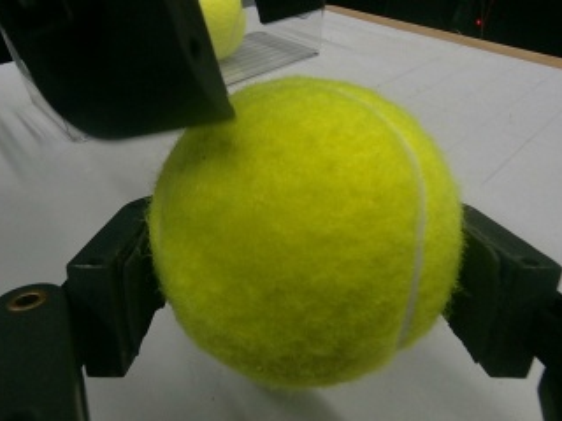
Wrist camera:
Is point 468,372 located more distant from the camera compared to point 51,53? -> yes
Along the viewing direction, how far away is point 450,360? No need to be exact. -> about 14 centimeters
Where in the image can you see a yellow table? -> yellow table not visible
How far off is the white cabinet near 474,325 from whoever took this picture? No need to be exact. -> no white cabinet visible
